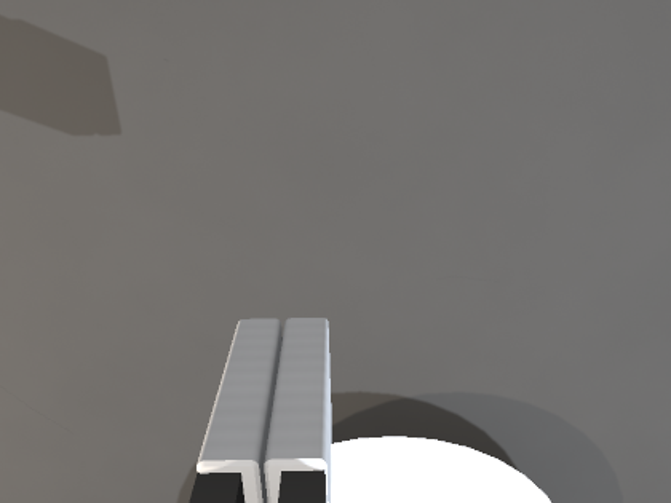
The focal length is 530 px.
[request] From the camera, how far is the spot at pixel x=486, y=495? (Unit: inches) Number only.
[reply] 9.6
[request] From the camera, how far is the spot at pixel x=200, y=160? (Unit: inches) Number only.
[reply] 7.5
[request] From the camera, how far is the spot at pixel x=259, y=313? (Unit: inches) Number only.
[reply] 8.5
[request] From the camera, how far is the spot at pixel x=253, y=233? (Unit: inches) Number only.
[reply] 8.0
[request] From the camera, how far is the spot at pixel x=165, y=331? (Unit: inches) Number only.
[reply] 8.6
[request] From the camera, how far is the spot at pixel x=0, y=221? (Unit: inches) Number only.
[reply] 7.9
